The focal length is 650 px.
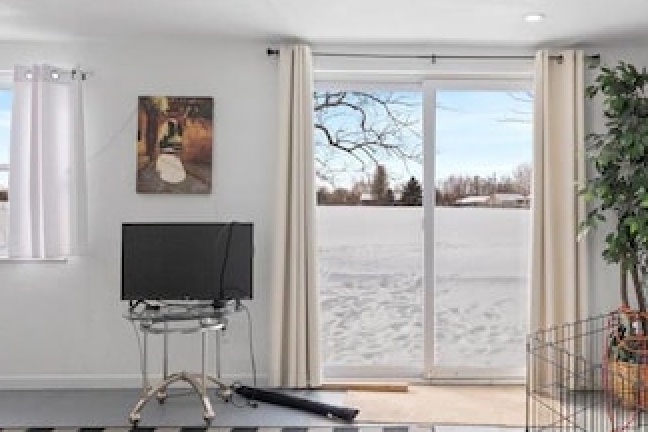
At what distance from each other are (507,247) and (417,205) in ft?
2.23

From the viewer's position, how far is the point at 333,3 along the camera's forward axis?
135 inches

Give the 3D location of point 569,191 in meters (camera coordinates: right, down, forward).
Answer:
(1.58, -0.16, 3.98)

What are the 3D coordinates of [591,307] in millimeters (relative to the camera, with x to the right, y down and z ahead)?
(1778, 609, 4096)

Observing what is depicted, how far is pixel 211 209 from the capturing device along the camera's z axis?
4.45 m

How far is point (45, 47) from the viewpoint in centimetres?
457

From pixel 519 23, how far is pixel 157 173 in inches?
98.3

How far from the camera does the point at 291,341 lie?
13.9ft

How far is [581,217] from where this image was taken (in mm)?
3978

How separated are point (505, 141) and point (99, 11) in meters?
2.59

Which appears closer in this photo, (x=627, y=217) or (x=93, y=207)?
(x=627, y=217)

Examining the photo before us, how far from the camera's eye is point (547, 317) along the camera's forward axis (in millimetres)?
4009

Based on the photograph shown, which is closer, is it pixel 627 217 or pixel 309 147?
pixel 627 217

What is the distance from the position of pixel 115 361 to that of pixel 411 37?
284 cm

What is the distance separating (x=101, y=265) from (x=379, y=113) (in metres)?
2.09

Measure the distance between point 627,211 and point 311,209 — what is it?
195cm

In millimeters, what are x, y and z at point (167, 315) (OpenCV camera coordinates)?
(-865, 560, 3868)

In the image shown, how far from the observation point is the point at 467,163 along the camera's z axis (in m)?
4.34

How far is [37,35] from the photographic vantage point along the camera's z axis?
4.42 m

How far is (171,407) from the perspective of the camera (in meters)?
4.01
